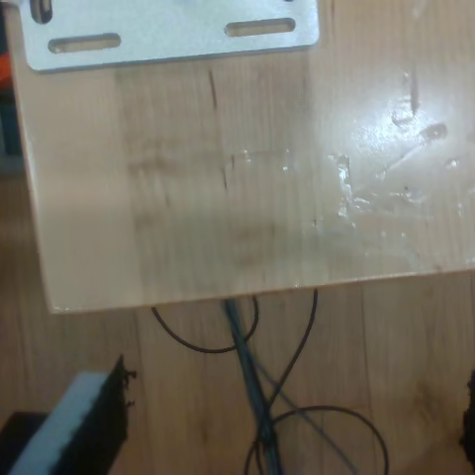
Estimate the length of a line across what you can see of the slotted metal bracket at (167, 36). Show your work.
True size ~ 12.8 cm
Edges: (23, 36), (319, 36)
Size in the image = 319 - 23 = 296 px
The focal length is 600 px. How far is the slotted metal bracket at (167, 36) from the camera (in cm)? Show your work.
Distance from the camera = focal length * true size / size in the image = 600 * 12.8 / 296 = 25.9 cm
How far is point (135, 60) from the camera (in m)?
0.266
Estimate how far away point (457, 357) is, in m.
1.003
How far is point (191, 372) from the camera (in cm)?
98.1
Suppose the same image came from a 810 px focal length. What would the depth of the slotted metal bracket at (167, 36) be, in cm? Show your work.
Distance from the camera = focal length * true size / size in the image = 810 * 12.8 / 296 = 35.0 cm
